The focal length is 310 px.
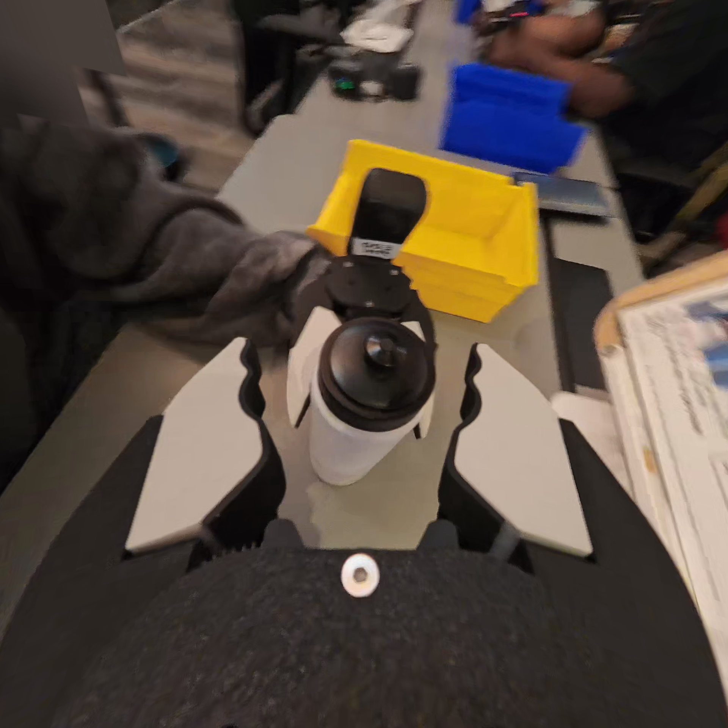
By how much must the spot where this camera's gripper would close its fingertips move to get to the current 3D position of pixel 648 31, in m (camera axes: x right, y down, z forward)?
(0.679, -0.785, 0.587)

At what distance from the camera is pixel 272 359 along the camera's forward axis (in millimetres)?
388

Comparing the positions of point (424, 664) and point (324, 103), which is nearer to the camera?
point (424, 664)

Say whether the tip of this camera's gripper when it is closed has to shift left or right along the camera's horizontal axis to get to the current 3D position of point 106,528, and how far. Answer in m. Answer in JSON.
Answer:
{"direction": "left", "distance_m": 0.049}

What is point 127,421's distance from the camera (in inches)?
13.14

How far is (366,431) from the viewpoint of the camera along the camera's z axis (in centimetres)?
16.6

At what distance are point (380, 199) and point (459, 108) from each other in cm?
61.0

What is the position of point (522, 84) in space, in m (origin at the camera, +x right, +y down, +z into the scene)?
(0.367, -0.647, 0.708)

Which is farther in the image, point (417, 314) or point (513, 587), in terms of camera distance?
point (417, 314)

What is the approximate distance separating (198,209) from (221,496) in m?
0.415

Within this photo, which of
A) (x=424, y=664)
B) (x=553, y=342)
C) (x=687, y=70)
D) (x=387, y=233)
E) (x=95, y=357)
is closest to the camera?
(x=424, y=664)

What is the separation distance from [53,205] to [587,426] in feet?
2.115

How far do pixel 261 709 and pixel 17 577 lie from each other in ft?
1.278

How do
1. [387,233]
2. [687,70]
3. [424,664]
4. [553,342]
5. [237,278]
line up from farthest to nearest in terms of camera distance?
1. [687,70]
2. [553,342]
3. [237,278]
4. [387,233]
5. [424,664]

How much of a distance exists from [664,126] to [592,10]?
45.9 cm

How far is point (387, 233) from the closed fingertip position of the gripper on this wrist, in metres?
0.116

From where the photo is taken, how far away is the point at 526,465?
0.237ft

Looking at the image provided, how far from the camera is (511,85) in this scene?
28.04 inches

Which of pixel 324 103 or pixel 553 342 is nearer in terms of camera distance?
pixel 553 342

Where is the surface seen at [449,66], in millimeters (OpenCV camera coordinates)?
(262, -912, 935)

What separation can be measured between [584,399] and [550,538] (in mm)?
435

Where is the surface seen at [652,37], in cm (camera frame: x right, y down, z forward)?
(68.1, -76.9, 72.0)

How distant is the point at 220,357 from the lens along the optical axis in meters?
0.108

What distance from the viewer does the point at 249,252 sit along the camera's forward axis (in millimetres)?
322

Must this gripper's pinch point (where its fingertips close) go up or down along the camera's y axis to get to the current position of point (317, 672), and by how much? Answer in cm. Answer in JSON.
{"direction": "down", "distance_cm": 5.1}

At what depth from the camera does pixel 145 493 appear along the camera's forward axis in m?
0.065

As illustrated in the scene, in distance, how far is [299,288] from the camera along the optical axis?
1.084 feet
